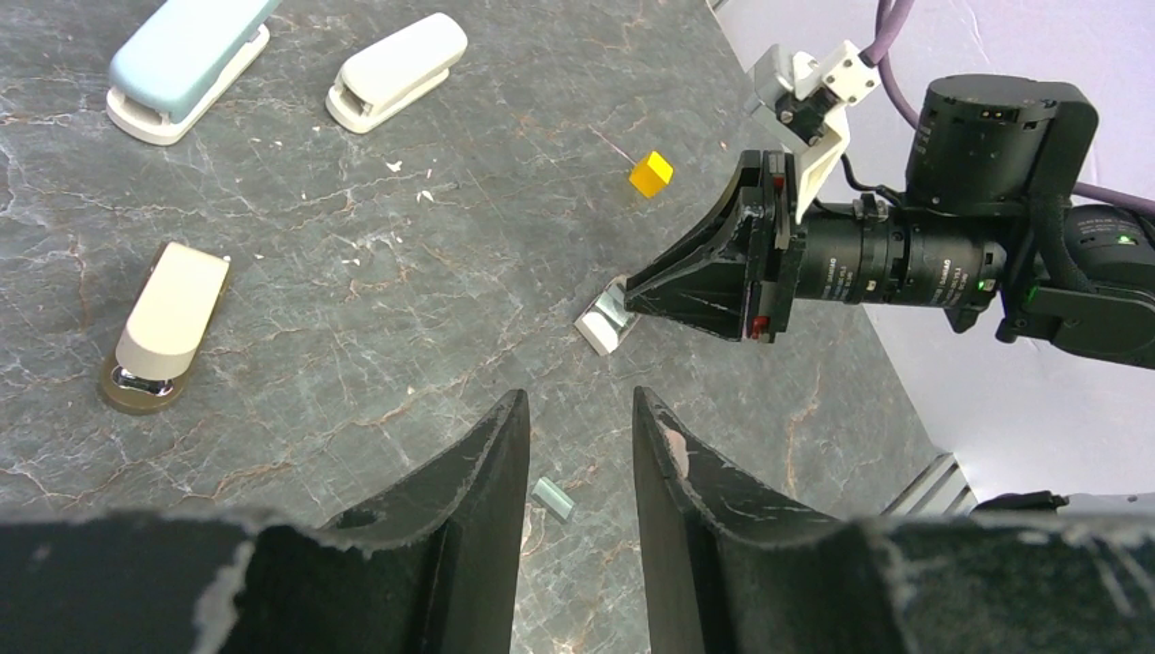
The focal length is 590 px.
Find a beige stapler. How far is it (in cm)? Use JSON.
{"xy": [150, 360], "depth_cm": 19.8}
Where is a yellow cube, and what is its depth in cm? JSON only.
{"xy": [651, 173], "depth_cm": 50.2}
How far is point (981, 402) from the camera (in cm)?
70.4
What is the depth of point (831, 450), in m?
0.549
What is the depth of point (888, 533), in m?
0.034
